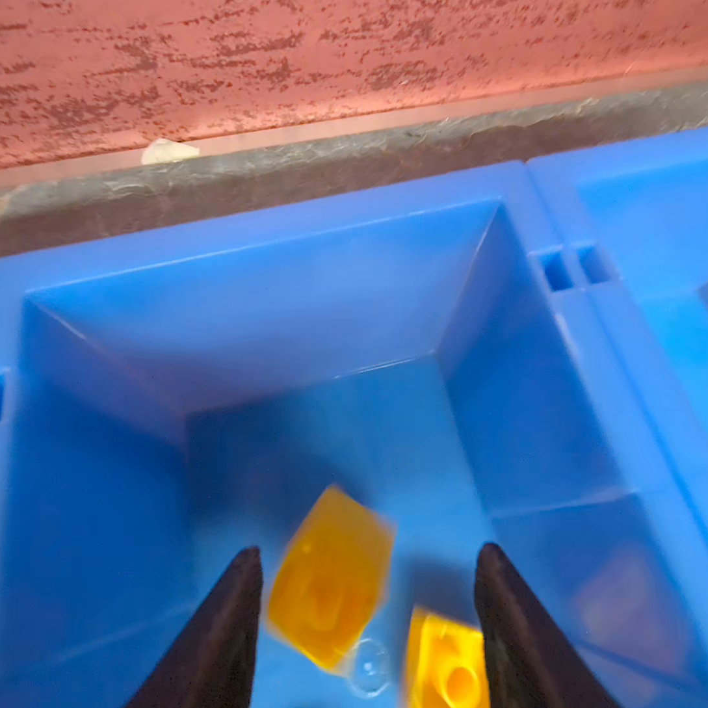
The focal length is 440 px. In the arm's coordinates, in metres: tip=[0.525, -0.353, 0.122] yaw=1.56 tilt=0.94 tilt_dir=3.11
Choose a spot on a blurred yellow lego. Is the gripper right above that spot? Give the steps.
Blurred yellow lego: pixel (329, 581)
Where the gripper would land: (361, 570)
Offset right in the picture ≈ -0.010 m
Offset up in the picture ≈ -0.002 m
Picture right, in the arm's axes = (cos(yaw), sin(yaw)) = (cos(1.56), sin(1.56)) = (0.011, 1.000)
Picture up, in the arm's axes = (-sin(yaw), cos(yaw)) = (-1.000, 0.011)
Move = offset right × picture right + offset up × picture up = -0.010 × (0.011, 1.000) + (-0.002) × (-1.000, 0.011) = (0.002, -0.010) m
Target = tip + move = (0.525, -0.353) + (0.002, -0.010) = (0.527, -0.363) m
Length of the move = √(0.002² + (-0.010)²) = 0.010 m
Lined up (within 0.02 m)? 0.010 < 0.02, so yes
